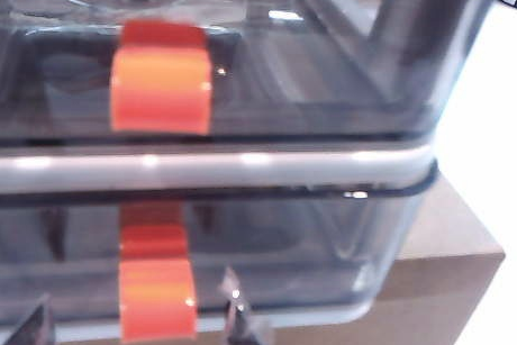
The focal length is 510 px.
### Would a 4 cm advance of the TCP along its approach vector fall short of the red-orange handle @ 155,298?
No

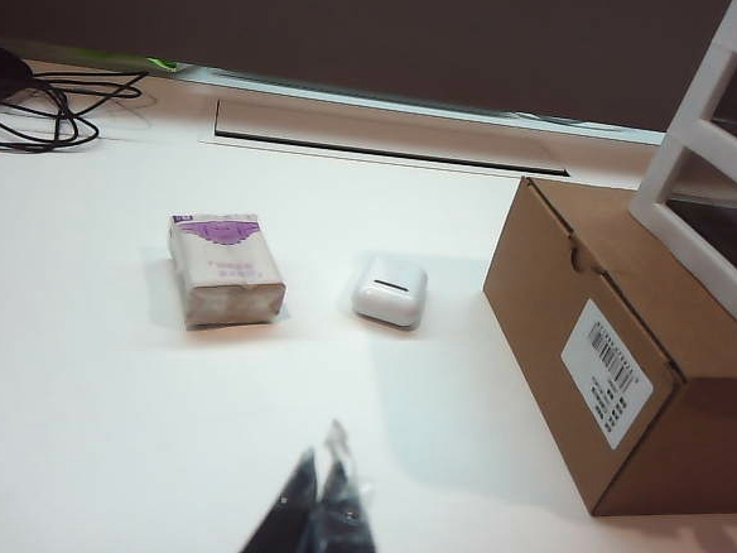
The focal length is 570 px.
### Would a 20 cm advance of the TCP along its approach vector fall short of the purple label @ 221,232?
Yes

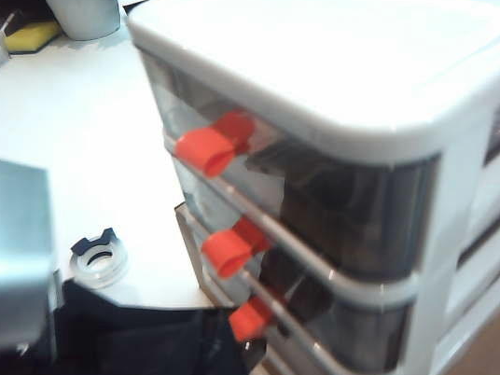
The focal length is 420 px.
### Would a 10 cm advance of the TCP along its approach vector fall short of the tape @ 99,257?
Yes

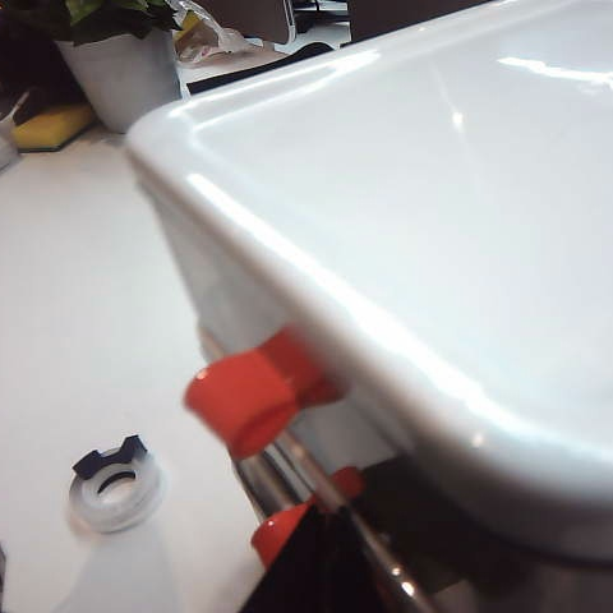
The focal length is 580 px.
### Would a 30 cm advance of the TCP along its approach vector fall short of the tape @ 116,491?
No

